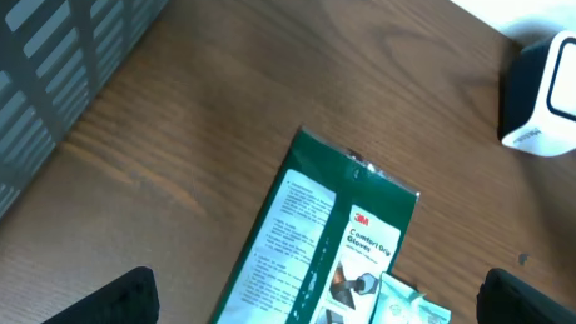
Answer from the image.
From the lens, point x=223, y=312 is about 33.1 centimetres away.
From the viewpoint of this photo, point x=405, y=71 is 44.5 centimetres away.
The z-distance from the camera to point x=65, y=144 is 33.1 centimetres.
Measured from the camera, point x=139, y=104 is 35.4 centimetres away.
Between point x=140, y=247 and point x=283, y=90, the one that comes first in depth is point x=140, y=247.
The photo places point x=400, y=292 at a depth of 37.8 centimetres.
distance from point x=65, y=144 to point x=139, y=104 is roughly 6.4 centimetres
Measured point to point, point x=405, y=71 and point x=283, y=90 are 14.7 centimetres apart.
